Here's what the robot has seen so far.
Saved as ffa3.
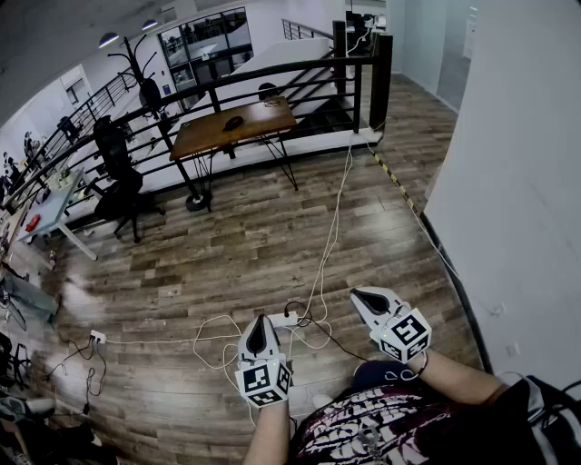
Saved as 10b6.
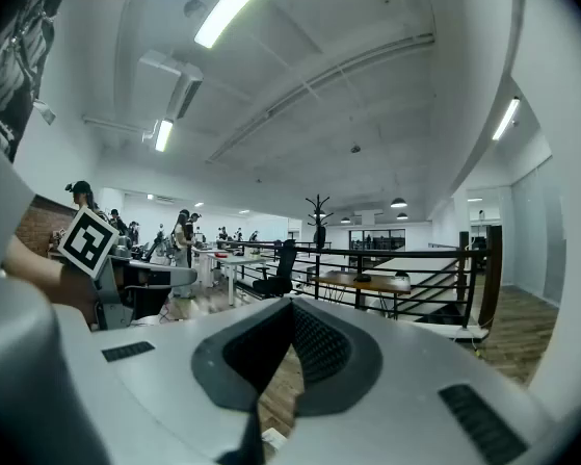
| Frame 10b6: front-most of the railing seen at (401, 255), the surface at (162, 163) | railing seen at (401, 255) |
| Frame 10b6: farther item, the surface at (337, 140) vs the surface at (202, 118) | surface at (337, 140) |
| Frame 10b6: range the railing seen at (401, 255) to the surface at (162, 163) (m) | 5.5 |
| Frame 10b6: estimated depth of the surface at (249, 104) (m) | 2.2 |
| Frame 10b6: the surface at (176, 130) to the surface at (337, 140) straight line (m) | 3.8 |
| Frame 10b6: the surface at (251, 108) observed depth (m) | 2.3 |
